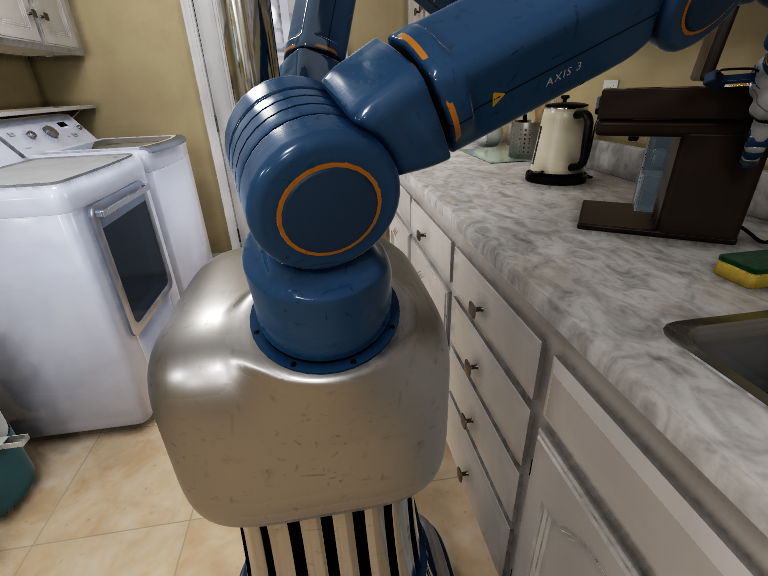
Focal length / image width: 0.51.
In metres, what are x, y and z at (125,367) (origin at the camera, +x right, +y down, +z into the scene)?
(-0.975, 0.300, 1.534)

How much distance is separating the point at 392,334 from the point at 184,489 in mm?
304

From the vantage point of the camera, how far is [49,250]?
1300 millimetres

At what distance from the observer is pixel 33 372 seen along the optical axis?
1474 millimetres

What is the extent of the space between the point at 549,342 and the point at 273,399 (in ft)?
1.553

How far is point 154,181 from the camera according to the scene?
1930 millimetres

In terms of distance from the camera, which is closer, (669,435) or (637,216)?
(669,435)

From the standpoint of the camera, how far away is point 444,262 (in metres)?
1.176

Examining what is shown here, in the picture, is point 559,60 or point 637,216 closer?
point 559,60

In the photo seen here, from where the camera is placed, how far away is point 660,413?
404 mm

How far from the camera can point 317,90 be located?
0.986 ft

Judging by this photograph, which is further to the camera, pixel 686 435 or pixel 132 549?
pixel 132 549

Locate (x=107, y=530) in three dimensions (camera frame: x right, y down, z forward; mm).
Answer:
(-863, 757, 1270)

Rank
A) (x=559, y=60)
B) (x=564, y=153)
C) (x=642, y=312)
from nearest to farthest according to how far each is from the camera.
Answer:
(x=559, y=60) < (x=642, y=312) < (x=564, y=153)

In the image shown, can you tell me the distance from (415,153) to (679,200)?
70.5 cm

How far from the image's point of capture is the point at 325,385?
379 millimetres

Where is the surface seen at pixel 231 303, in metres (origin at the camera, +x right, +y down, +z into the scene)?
(-0.170, 0.017, 0.454)

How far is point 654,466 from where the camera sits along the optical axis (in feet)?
1.499

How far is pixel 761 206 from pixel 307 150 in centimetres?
106.4

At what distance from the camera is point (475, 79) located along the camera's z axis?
273mm

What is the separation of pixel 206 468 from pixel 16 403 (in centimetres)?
162.3

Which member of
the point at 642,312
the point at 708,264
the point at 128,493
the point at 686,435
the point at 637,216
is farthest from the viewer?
the point at 128,493

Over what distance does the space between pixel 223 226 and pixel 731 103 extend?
2882 millimetres
